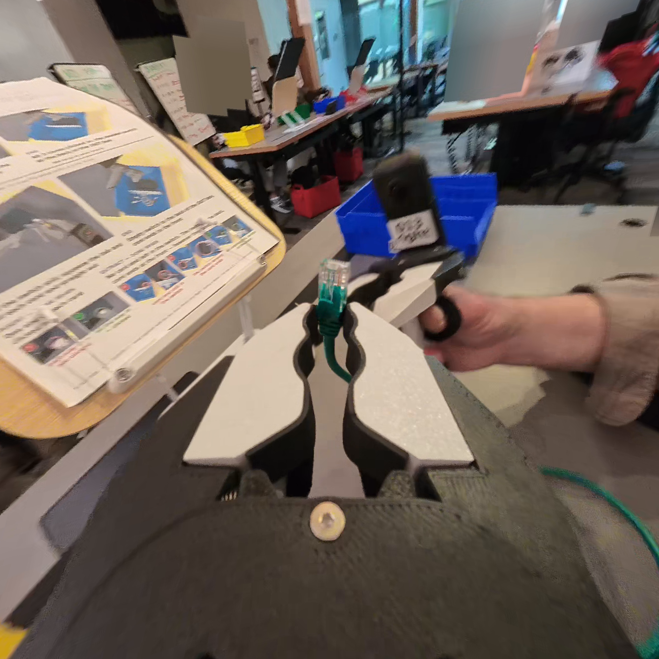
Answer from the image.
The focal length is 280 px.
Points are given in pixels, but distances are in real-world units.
Going straight from pixel x=140, y=76 to pixel x=37, y=413 covers 1.626 m.
The z-distance from the camera to pixel x=433, y=473 is 0.060 m.
The distance separating pixel x=312, y=252 and pixel x=433, y=473 is roughly 0.691 m.
Of pixel x=21, y=310 and pixel x=211, y=267, the lower depth value goes to pixel x=21, y=310.
The estimated depth of pixel x=591, y=252 from the camera is 0.501 m.
